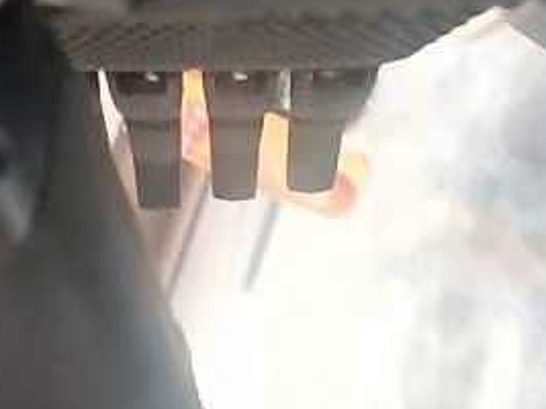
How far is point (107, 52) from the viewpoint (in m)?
0.07

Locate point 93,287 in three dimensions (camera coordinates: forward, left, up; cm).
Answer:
(6.4, 1.9, -0.9)

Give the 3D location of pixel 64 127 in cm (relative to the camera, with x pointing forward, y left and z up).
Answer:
(6.1, 2.1, 0.8)

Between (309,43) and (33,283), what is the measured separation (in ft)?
0.14

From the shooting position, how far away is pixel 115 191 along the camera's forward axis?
6.9 centimetres

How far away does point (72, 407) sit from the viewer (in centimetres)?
6.6

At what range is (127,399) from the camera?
0.231 ft

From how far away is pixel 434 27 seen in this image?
7.4 centimetres

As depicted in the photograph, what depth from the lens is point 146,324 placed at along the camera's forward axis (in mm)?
72

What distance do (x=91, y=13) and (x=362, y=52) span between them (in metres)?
0.03

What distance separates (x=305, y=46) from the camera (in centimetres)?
7.7

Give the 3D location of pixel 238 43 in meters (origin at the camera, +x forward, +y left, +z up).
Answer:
(0.075, 0.004, 0.019)

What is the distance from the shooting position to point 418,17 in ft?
0.23

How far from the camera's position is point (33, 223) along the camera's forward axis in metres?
0.06
